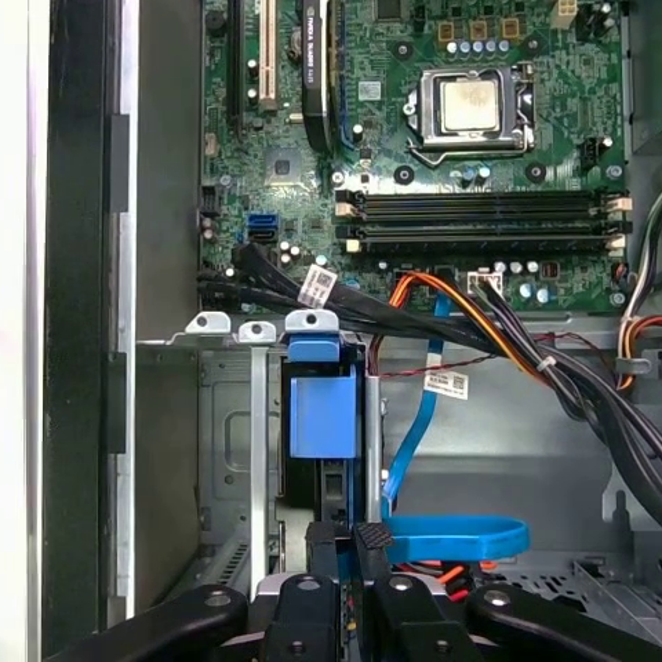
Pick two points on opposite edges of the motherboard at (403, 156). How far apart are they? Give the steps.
Physical size: about 24.4 cm
Opposite edges: (204, 156), (624, 156)
Size in the image = 624 - 204 = 420 px
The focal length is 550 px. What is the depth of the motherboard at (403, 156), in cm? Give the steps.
Depth = focal length * physical size / size in the image = 550 * 24.4 / 420 = 32.0 cm
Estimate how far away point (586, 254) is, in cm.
31.0
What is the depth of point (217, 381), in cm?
33.6
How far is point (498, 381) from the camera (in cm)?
33.0
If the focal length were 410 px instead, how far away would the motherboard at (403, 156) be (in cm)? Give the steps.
Depth = focal length * physical size / size in the image = 410 * 24.4 / 420 = 23.8 cm
